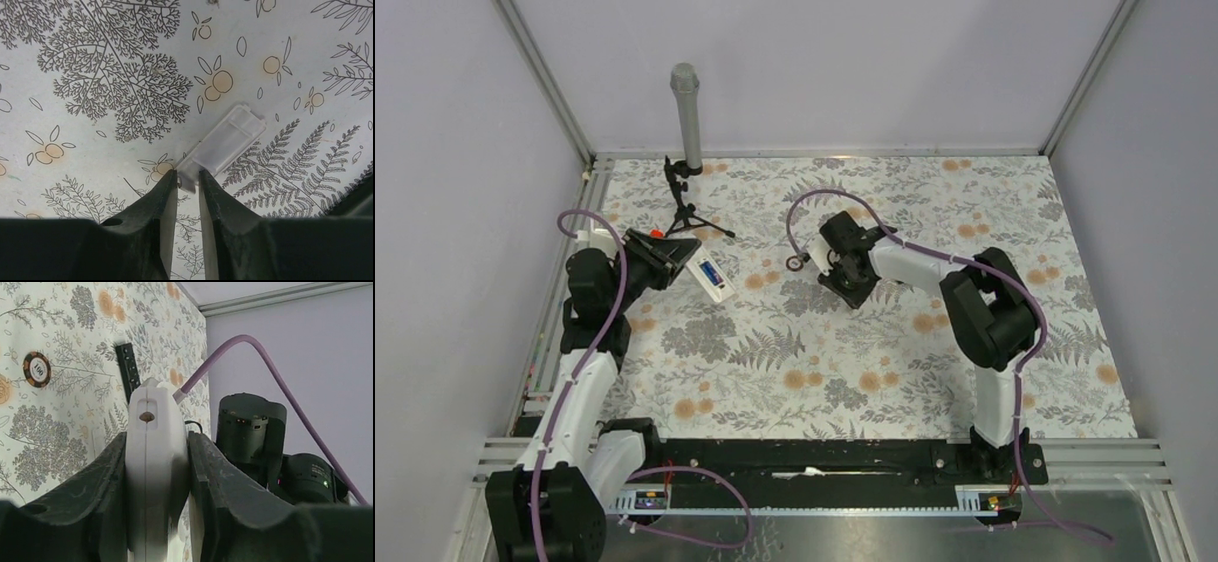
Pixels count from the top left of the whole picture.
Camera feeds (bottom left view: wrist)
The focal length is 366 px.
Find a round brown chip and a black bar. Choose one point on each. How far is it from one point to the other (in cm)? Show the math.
Round brown chip: at (36, 368), depth: about 40.0 cm
Black bar: at (126, 368), depth: about 56.8 cm
Difference in the image plane: about 8.0 cm
Depth difference = 56.8 - 40.0 = 16.8 cm
Total distance = sqrt(difference in the image plane^2 + depth difference^2) = sqrt(8.0^2 + 16.8^2) = 18.6 cm
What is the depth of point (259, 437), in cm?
35.9
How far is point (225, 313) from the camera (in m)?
1.04
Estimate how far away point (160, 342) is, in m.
0.73
